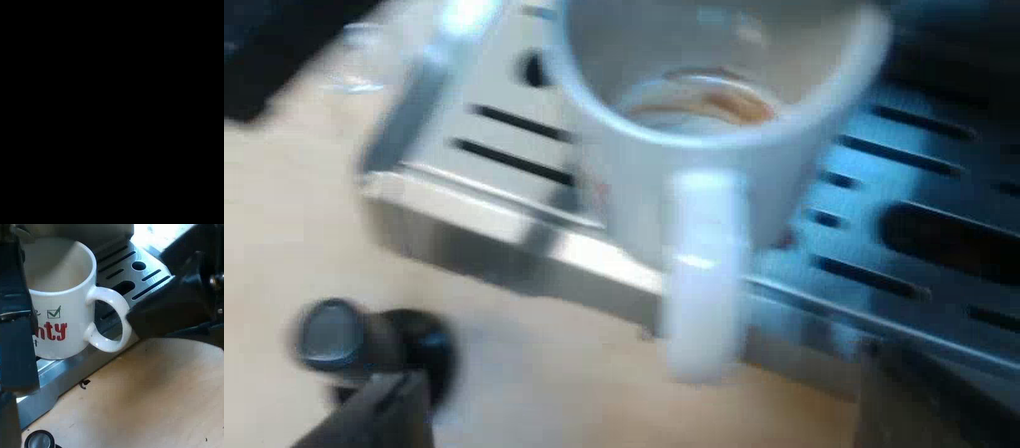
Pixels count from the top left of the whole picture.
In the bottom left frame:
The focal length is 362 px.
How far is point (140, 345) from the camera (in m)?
0.460
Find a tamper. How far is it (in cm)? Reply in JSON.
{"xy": [39, 445], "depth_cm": 29.8}
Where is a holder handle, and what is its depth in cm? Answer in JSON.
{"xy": [11, 323], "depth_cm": 21.7}
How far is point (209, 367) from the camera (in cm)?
44.6
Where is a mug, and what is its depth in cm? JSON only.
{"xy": [59, 293], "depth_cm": 30.1}
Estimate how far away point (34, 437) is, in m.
0.302
